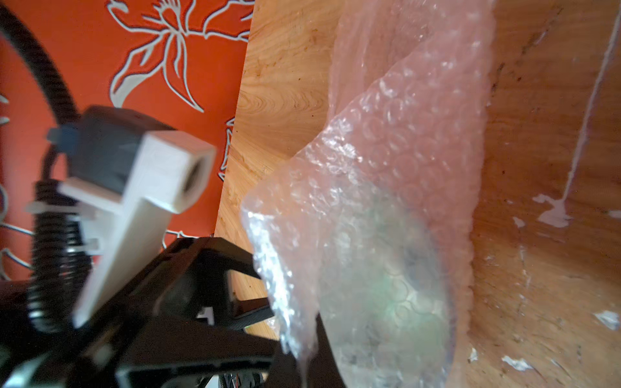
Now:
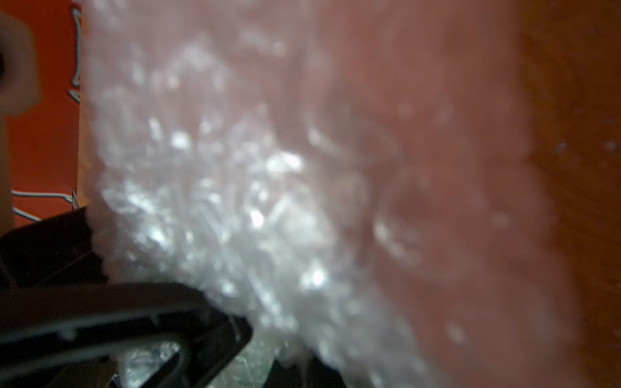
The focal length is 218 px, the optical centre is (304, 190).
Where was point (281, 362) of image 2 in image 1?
on the gripper
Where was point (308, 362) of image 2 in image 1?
on the gripper
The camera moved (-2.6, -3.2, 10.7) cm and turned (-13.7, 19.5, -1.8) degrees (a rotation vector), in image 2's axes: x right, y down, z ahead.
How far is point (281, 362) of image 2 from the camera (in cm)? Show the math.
Match in image 1: it moves with the camera, so can't triangulate
Estimated depth ≈ 6.4 cm
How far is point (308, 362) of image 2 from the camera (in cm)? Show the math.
Match in image 1: it moves with the camera, so can't triangulate
Estimated depth ≈ 6.5 cm
